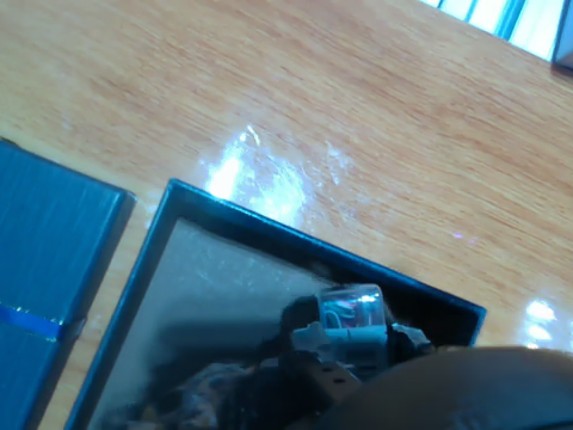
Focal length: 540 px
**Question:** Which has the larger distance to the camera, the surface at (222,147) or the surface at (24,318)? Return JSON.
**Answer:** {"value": "surface at (222,147)"}

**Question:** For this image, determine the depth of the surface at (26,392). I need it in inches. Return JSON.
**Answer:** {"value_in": 9.7}

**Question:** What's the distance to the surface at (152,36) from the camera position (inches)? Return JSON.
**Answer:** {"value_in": 11.7}

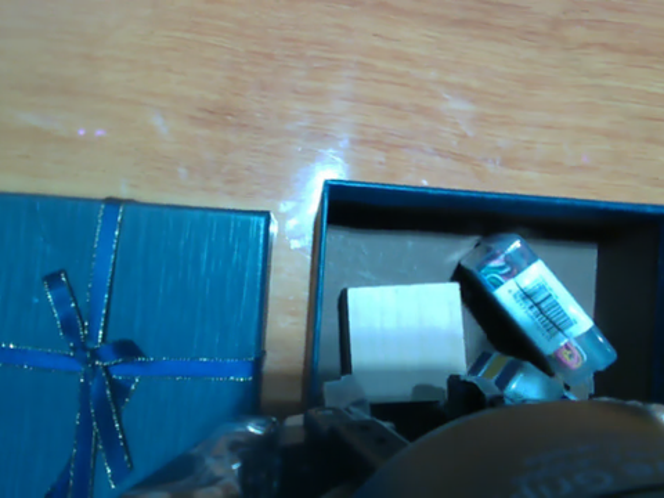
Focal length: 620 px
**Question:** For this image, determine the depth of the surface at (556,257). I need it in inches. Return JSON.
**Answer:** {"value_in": 12.9}

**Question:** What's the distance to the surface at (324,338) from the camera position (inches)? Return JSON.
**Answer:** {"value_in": 12.5}

